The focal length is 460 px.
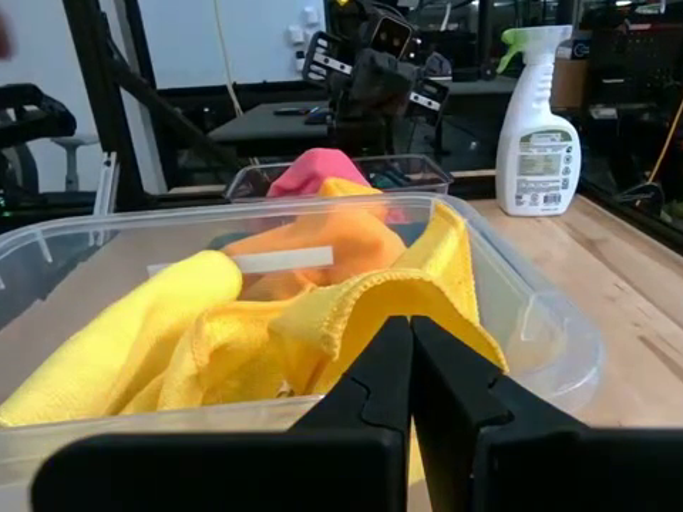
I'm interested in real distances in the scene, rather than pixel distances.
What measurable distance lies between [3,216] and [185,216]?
2.068 feet

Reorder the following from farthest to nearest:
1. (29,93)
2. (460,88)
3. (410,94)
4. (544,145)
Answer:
(460,88) → (29,93) → (544,145) → (410,94)

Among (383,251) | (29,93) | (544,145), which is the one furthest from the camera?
(29,93)

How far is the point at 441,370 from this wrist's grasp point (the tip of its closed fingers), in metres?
0.033

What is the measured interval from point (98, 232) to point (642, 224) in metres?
0.621

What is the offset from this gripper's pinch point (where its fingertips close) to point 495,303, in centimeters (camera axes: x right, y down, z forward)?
(4.8, 0.1, 8.3)

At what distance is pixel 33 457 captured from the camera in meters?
0.119

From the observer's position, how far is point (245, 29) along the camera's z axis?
3.068 m

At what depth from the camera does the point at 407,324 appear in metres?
0.098

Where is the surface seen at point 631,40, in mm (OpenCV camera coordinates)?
(1299, -967, 1993)

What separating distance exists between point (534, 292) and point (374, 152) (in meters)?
0.565

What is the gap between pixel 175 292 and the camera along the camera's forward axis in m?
0.232

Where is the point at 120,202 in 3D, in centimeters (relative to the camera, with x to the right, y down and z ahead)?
(-34.4, -8.3, 73.9)

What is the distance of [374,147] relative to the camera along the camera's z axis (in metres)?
0.697

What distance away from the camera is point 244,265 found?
27.2cm

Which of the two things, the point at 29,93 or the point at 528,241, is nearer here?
the point at 528,241

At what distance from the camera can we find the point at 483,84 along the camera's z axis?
109.0 centimetres

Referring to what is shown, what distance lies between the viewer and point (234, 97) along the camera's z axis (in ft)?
10.406

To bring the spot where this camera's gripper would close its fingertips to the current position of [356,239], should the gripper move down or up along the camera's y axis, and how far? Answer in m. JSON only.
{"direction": "up", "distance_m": 0.028}

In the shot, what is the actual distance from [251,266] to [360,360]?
0.661 feet

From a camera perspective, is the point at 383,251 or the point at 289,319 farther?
the point at 383,251

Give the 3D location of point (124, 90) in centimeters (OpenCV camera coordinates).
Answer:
(-32.4, -24.8, 70.8)

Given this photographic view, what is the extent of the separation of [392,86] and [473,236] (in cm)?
33.2

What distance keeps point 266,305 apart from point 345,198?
3.52 inches

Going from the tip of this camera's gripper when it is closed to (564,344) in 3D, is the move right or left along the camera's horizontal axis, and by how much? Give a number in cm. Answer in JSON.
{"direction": "right", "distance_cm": 5.1}

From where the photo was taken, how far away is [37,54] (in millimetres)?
2763
